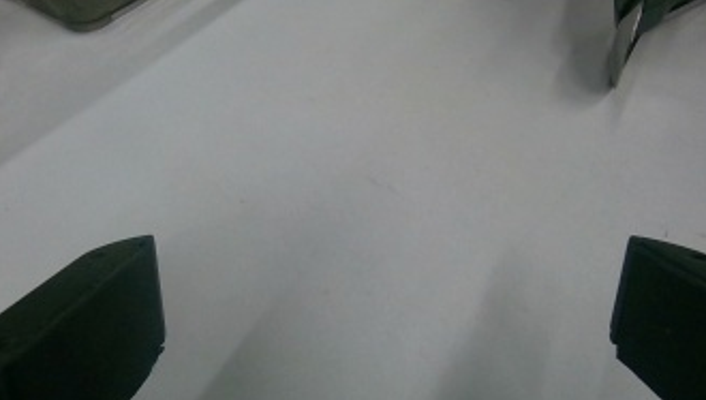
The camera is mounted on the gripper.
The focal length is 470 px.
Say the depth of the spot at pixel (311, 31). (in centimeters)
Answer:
19.8 centimeters.
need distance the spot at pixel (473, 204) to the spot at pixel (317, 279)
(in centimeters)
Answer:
5.8 centimeters.
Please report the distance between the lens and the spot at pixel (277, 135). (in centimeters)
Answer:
16.1 centimeters.
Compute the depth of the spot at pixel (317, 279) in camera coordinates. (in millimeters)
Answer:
130 millimeters.
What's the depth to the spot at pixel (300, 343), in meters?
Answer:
0.119 meters.
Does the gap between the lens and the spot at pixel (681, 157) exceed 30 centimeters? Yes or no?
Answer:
No.
